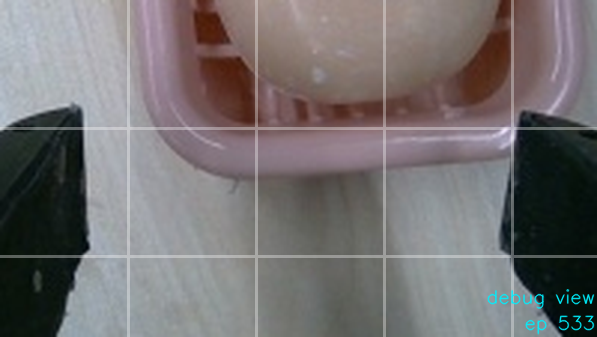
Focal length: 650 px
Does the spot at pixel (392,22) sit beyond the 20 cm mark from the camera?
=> nope
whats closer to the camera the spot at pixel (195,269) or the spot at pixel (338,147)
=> spot at pixel (338,147)
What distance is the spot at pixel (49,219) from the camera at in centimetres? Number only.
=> 7.9
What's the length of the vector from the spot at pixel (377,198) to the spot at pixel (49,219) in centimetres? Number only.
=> 9.4
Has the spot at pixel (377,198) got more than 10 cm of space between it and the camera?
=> yep
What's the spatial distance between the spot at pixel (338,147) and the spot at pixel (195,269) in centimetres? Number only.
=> 5.4
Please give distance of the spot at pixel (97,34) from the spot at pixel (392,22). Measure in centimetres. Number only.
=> 7.6
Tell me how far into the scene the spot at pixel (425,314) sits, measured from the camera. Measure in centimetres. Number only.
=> 16.1
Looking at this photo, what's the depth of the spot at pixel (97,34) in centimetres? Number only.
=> 15.2
